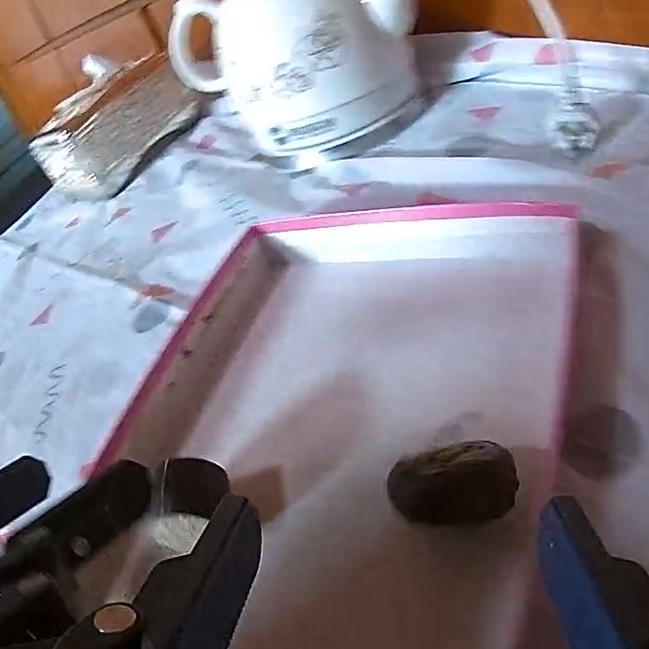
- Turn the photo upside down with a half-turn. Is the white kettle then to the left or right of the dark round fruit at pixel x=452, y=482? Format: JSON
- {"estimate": "right"}
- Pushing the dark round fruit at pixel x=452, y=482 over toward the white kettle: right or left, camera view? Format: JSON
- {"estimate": "left"}
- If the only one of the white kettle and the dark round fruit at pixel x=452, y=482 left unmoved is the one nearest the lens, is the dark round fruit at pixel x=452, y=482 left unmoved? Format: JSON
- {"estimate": "yes"}
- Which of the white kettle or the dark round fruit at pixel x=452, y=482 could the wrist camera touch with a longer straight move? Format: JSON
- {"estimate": "the white kettle"}
